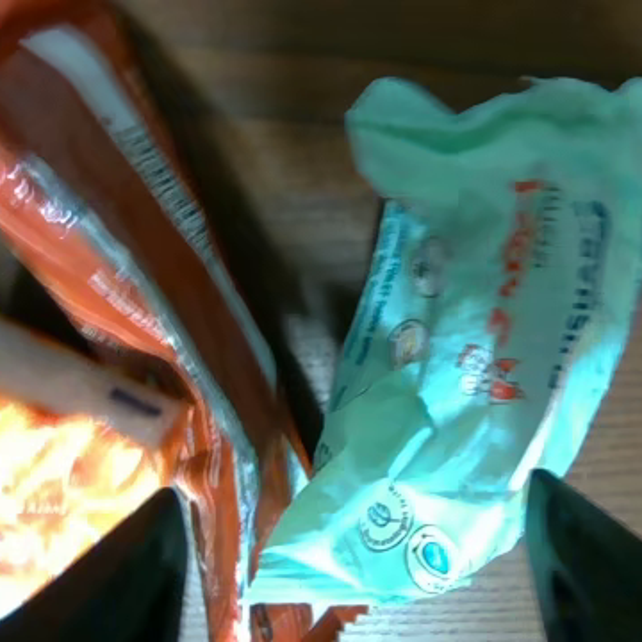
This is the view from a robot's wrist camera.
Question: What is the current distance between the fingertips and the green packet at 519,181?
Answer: approx. 74 mm

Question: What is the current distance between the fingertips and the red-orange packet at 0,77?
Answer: approx. 94 mm

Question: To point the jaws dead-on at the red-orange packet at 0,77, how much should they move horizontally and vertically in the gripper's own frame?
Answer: left 57 mm, up 68 mm

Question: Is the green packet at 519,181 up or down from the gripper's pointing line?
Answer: up

